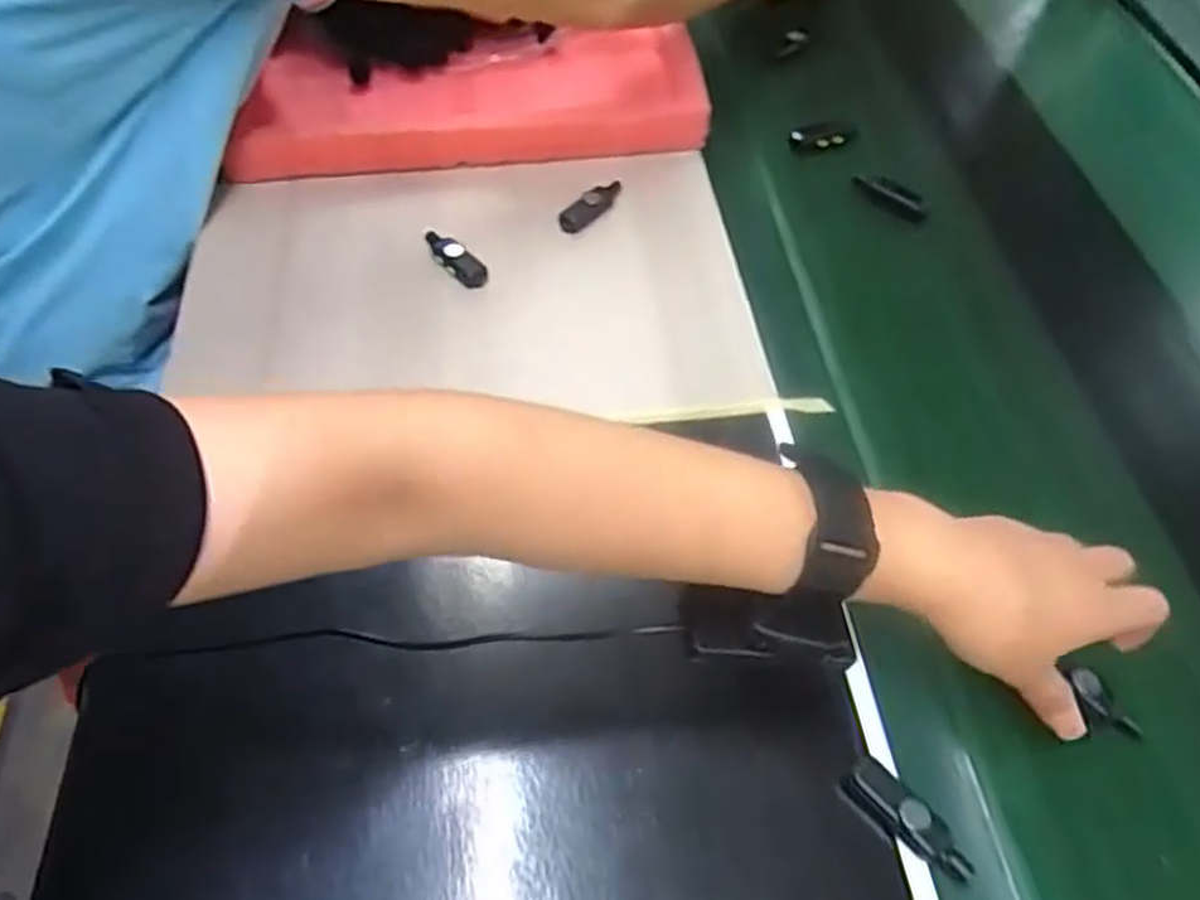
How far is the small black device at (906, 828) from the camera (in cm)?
36.8
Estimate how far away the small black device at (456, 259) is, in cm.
59.3
